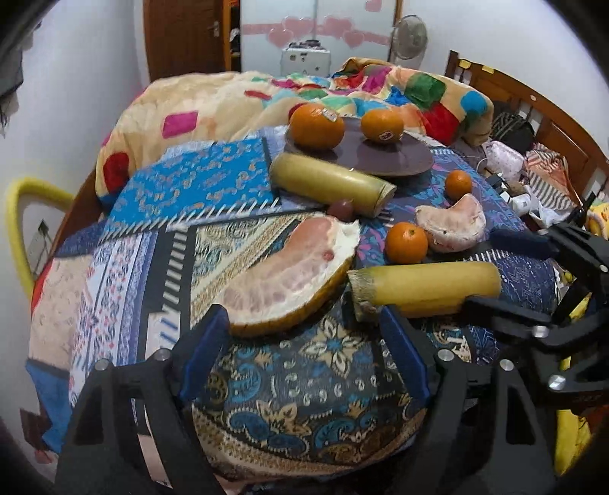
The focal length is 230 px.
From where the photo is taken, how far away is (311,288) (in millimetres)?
129

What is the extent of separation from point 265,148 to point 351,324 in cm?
24.5

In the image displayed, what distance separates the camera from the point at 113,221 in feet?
0.646

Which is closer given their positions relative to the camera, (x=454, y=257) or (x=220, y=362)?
(x=220, y=362)

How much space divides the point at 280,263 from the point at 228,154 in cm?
20.2

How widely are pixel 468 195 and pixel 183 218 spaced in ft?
0.928

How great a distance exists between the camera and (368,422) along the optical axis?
0.314 ft

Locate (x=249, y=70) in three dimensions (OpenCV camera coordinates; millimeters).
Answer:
(-467, -1456, 1502)

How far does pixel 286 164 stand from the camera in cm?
20.5

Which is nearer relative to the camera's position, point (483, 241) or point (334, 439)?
point (334, 439)

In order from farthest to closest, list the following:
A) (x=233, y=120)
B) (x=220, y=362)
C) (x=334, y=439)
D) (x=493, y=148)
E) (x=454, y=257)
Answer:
(x=493, y=148)
(x=233, y=120)
(x=454, y=257)
(x=220, y=362)
(x=334, y=439)

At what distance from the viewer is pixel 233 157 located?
269 mm

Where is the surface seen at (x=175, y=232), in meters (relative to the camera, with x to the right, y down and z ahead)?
(-0.115, -0.012, 0.185)

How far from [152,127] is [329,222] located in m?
0.568

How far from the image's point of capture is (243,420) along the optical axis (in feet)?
0.308

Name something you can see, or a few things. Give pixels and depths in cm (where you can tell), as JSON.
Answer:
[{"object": "cut pomelo wedge", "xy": [293, 270], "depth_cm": 13.7}, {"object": "yellow tube", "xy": [13, 227]}, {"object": "dark purple plate", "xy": [381, 158], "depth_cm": 27.2}, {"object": "dark grape", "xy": [341, 209], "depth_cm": 18.2}, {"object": "colourful blanket", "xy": [236, 99], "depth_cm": 48.8}, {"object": "wooden headboard", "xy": [541, 110]}]

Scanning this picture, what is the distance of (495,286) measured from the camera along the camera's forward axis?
0.116 m

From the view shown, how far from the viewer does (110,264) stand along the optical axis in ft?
0.513
